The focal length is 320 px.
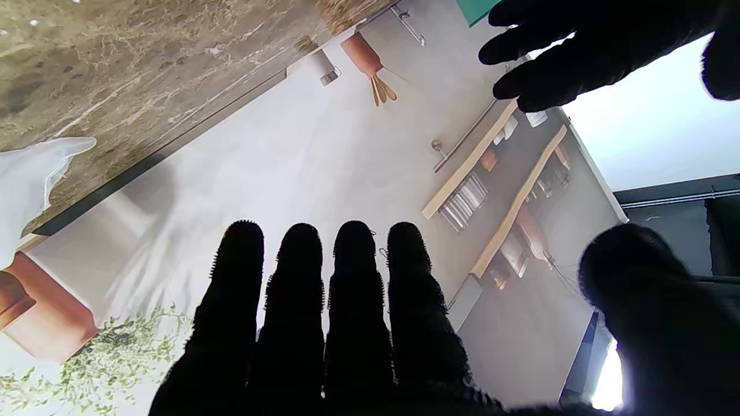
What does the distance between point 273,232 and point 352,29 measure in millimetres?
502

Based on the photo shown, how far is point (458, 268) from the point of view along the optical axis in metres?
0.757

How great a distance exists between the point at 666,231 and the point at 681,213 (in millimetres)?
174

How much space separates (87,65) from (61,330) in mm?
428

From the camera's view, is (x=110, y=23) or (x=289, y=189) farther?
(x=289, y=189)

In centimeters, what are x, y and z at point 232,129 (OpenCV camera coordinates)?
(-23.9, -14.5, 59.6)

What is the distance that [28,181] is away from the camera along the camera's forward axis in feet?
0.869

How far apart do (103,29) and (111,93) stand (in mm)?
81

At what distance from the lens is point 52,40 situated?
0.575ft

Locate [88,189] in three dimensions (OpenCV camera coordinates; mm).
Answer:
(-353, -23, 408)

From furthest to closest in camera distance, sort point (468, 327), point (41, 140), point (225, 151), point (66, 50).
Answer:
1. point (468, 327)
2. point (225, 151)
3. point (41, 140)
4. point (66, 50)

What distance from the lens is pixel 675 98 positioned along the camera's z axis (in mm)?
1606

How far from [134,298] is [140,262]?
56 millimetres

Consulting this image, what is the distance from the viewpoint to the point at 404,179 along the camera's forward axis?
2.447 ft

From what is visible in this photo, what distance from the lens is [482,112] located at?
0.900 metres

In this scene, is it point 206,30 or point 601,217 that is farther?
point 601,217

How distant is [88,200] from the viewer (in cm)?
45.1

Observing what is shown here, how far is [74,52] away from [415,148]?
660 millimetres

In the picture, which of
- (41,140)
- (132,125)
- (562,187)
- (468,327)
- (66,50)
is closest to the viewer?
(66,50)

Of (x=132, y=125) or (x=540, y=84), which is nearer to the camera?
(x=540, y=84)

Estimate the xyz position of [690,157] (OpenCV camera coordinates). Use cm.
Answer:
(213.7, -31.7, 200.0)

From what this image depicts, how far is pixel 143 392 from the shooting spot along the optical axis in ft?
1.604

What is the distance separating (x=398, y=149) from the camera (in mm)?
750
